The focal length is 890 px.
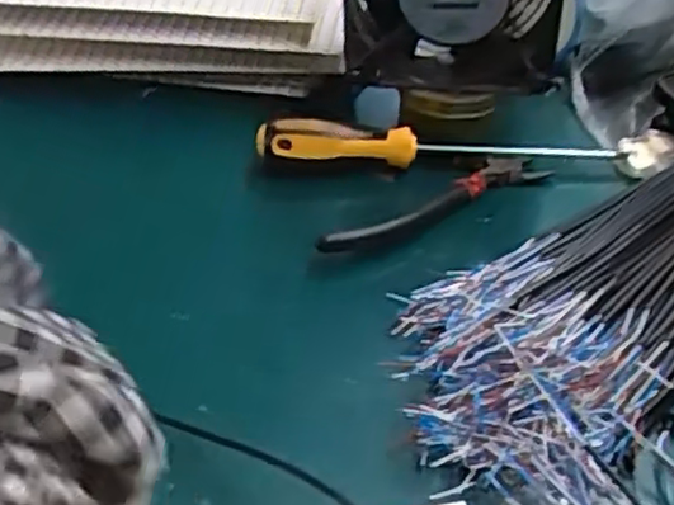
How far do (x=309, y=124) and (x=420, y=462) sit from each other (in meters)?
0.211

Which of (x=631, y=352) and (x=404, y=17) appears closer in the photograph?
(x=631, y=352)

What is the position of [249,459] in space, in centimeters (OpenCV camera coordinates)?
(-3.3, 7.7, 33.5)

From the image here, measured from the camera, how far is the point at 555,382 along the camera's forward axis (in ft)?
1.146

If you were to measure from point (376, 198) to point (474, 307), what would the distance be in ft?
0.406

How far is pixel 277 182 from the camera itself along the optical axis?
49.9 centimetres

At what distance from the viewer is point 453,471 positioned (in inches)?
13.32

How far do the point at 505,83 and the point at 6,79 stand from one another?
305 mm

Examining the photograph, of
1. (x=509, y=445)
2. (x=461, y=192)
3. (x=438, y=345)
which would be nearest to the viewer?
(x=509, y=445)

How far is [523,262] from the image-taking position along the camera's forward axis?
0.404m

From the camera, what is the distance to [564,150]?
48.5 centimetres

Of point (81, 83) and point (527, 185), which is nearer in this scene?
point (527, 185)

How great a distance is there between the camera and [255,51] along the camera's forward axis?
538mm

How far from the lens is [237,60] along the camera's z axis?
0.543m

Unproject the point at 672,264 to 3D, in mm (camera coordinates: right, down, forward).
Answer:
(148, 5, 387)

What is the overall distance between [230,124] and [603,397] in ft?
0.914

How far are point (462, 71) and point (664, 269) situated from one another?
0.611 ft

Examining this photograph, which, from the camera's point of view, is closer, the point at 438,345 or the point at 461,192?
the point at 438,345

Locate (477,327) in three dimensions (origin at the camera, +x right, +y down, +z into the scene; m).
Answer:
(0.060, 0.032, 0.377)

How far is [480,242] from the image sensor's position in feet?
1.524

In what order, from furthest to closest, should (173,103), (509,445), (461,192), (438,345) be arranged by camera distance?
(173,103) → (461,192) → (438,345) → (509,445)

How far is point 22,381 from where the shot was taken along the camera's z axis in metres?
0.182

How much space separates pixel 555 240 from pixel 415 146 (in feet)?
0.371
